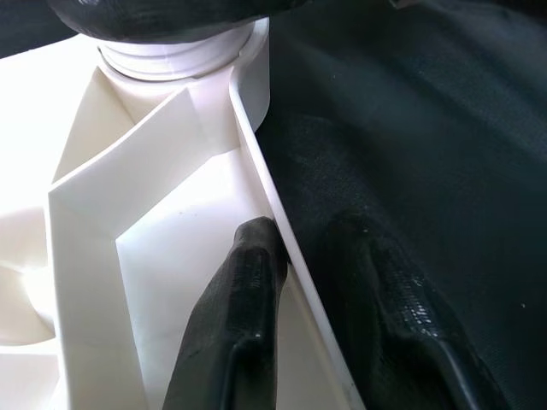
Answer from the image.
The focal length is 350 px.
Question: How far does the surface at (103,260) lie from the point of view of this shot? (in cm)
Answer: The surface at (103,260) has a depth from the camera of 11.8 centimetres.

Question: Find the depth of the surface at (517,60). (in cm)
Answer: The depth of the surface at (517,60) is 14.6 centimetres.

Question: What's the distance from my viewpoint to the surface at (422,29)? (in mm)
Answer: The surface at (422,29) sits 159 millimetres from the camera.

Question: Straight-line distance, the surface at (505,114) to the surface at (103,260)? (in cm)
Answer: The distance separating the surface at (505,114) and the surface at (103,260) is roughly 15.8 centimetres.

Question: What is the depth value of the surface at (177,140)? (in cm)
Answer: From the viewpoint of this photo, the surface at (177,140) is 12.1 centimetres away.

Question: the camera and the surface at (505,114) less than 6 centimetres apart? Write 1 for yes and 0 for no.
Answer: 0

